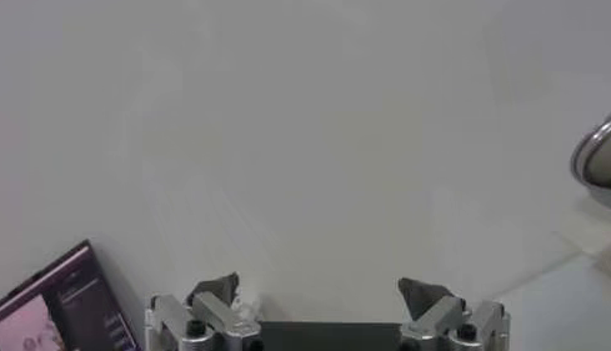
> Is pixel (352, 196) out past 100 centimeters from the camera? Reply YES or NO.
NO.
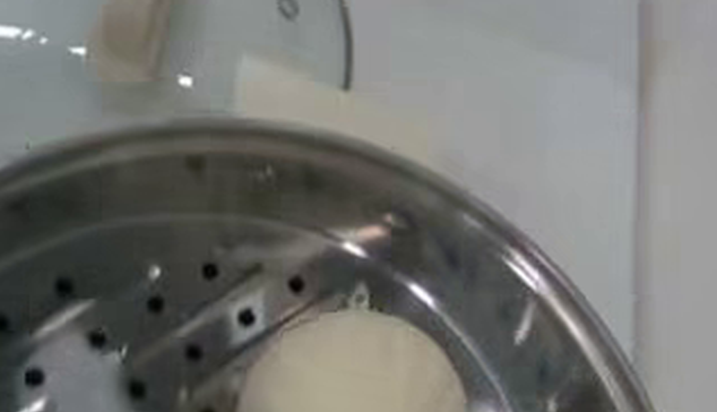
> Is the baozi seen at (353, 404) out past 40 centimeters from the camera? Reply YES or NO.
NO.
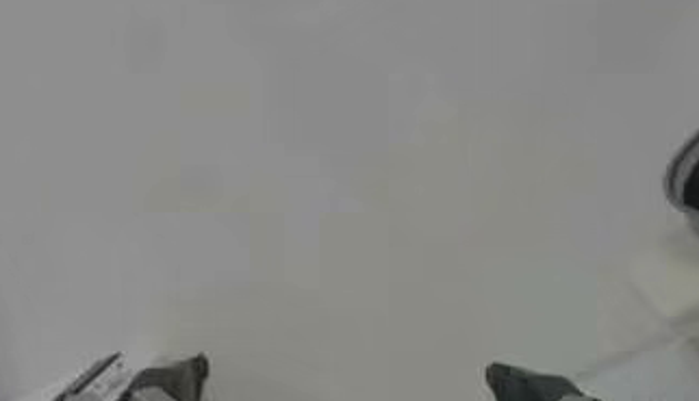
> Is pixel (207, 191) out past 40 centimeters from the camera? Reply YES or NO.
YES.
